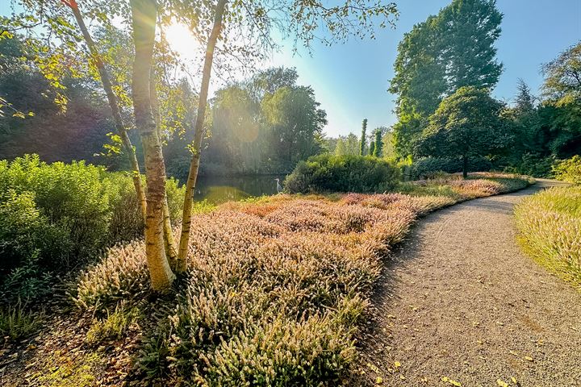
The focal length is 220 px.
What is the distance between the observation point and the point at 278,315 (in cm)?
227

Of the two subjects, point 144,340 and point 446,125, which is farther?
point 446,125

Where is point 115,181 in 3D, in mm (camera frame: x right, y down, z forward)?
(-3891, -261, 4930)

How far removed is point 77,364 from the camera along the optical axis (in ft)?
6.29

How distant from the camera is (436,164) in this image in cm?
2073

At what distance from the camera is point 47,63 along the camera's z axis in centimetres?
214

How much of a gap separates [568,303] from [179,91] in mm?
5996

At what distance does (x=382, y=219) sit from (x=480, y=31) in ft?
91.8

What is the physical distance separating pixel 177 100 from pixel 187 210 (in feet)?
6.26

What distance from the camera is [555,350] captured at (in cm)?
212

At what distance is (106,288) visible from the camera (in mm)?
2688

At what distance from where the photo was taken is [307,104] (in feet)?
96.9

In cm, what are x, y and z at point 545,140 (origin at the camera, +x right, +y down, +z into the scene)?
(2516, -522, 2188)

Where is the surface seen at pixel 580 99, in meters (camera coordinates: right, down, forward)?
(24.45, -7.92, 18.66)

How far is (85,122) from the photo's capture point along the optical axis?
18.1m

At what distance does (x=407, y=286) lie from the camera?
323 cm

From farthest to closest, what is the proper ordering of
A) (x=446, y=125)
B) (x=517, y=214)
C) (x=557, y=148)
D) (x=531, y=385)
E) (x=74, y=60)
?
(x=557, y=148) > (x=446, y=125) > (x=517, y=214) > (x=74, y=60) > (x=531, y=385)

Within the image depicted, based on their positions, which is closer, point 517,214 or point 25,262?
point 25,262

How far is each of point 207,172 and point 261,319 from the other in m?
29.5

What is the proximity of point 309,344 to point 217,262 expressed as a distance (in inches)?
73.7

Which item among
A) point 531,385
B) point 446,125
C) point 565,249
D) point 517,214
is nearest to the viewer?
point 531,385

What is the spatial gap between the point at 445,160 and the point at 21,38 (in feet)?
81.8

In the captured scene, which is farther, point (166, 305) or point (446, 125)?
point (446, 125)
